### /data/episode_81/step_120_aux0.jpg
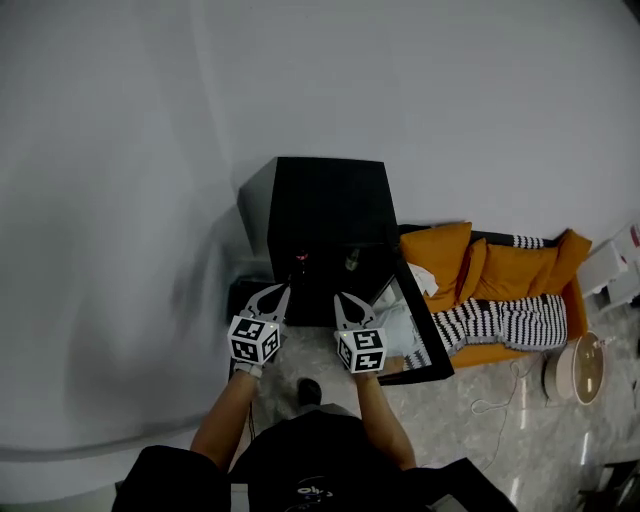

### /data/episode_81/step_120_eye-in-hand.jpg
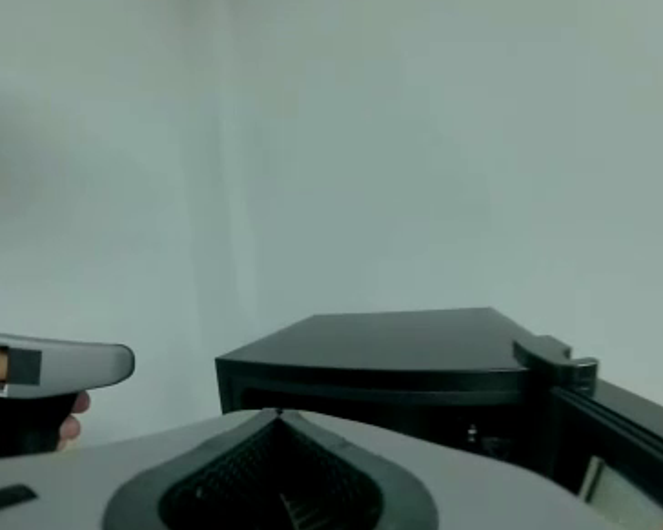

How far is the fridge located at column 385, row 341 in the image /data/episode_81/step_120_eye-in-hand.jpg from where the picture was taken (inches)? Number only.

14.0

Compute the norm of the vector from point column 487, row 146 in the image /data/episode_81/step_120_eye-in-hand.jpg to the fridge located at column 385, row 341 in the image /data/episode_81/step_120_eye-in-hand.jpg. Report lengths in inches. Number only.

17.5

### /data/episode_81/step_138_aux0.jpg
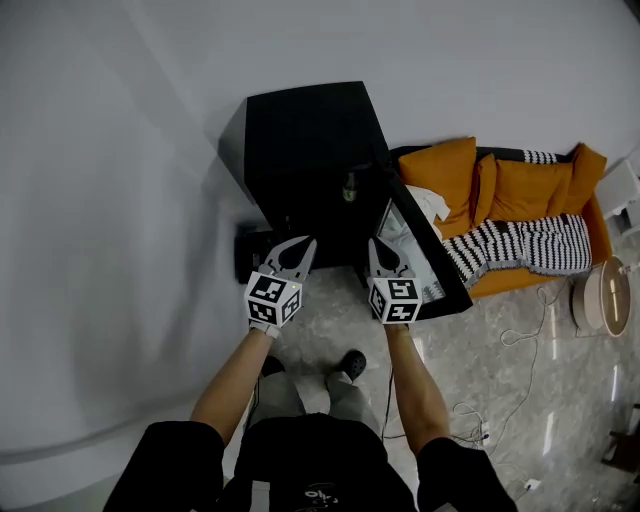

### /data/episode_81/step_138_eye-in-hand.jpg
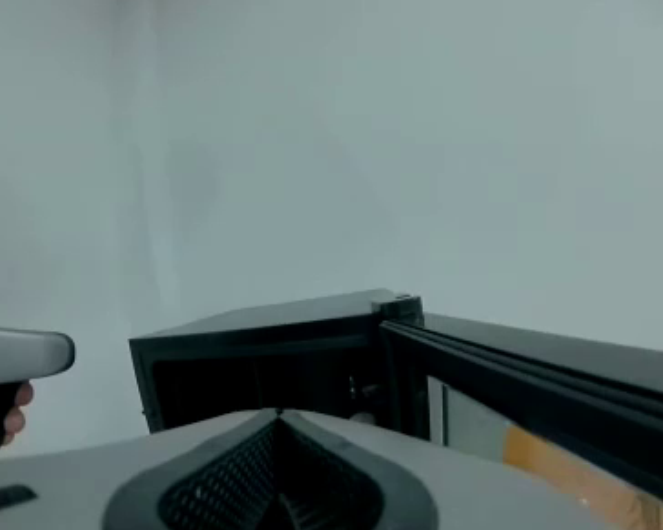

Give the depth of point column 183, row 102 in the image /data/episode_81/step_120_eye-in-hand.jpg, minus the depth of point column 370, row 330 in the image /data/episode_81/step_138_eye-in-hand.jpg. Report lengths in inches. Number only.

15.9

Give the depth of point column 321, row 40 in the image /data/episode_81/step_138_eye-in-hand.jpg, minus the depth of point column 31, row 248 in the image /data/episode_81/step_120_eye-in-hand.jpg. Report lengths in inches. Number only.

12.6

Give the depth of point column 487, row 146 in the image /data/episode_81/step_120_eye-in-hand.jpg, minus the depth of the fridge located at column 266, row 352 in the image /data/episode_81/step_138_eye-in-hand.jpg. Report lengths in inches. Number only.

8.7

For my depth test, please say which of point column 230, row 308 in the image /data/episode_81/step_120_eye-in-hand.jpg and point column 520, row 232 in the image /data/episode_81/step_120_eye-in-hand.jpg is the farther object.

point column 230, row 308 in the image /data/episode_81/step_120_eye-in-hand.jpg

